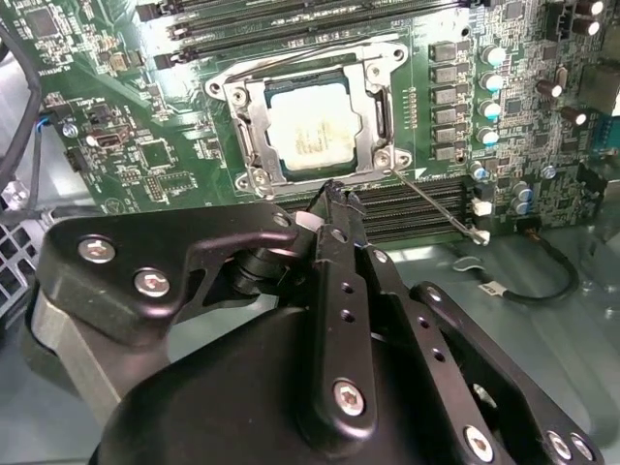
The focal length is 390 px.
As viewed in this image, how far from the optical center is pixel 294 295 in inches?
4.15

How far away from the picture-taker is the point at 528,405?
83 millimetres

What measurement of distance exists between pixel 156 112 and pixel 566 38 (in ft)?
0.675

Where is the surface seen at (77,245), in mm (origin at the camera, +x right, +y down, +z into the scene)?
(-42, 3, 69)

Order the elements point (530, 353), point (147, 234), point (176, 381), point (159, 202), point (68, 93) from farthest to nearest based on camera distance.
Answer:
point (159, 202)
point (68, 93)
point (530, 353)
point (147, 234)
point (176, 381)

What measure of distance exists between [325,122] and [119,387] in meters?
0.165

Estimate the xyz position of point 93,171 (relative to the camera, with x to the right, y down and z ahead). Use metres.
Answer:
(-0.128, -0.035, 0.227)

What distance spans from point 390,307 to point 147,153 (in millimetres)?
179

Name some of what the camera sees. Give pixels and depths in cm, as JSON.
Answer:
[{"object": "cpu cover", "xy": [254, 127], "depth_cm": 20.3}]

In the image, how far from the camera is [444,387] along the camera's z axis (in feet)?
0.240

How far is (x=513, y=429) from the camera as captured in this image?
0.083 m

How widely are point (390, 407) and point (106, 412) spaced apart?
5.0 cm

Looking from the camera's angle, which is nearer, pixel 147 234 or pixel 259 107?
pixel 147 234

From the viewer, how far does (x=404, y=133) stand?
209 mm

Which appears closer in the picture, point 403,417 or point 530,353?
point 403,417

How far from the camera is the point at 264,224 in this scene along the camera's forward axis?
105mm

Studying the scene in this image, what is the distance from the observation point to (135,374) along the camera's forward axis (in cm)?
6.4

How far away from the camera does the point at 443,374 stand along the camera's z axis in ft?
0.252
